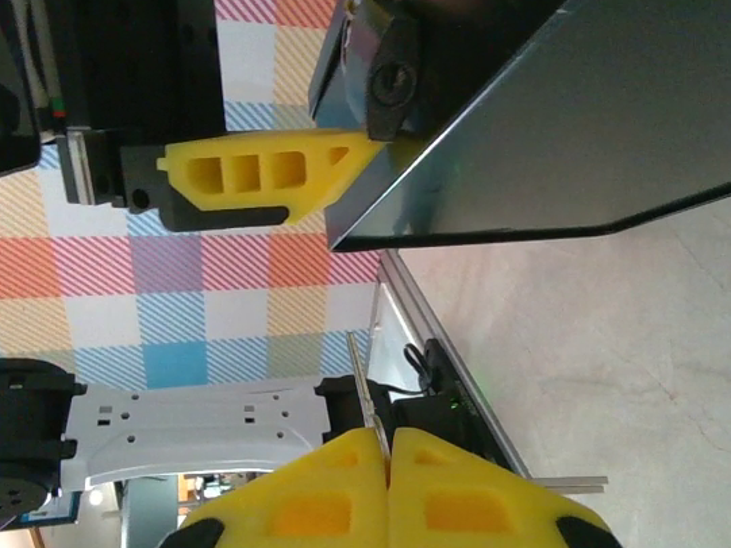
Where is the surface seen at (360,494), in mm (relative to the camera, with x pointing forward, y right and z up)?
(70, -1, -29)

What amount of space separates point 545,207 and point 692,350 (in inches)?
4.79

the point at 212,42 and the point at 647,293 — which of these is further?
the point at 647,293

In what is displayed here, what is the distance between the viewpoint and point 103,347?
745mm

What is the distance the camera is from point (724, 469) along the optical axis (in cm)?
24.8

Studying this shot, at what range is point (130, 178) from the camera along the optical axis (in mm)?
158

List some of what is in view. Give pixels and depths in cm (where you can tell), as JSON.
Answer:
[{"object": "padlock", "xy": [387, 76], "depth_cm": 13.3}, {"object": "key", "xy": [365, 388]}]

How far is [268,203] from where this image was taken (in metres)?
0.155

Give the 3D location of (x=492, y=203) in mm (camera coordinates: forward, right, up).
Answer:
(197, 48, 27)

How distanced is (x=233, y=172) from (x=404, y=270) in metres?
0.537

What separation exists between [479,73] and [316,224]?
62.3cm

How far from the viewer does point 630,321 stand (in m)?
0.304

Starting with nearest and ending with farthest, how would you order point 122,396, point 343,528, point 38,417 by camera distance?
point 343,528, point 38,417, point 122,396

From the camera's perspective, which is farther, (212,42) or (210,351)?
(210,351)

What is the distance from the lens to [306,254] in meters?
0.746

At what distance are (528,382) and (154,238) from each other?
19.49 inches

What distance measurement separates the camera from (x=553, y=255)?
1.223ft

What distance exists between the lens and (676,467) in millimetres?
276
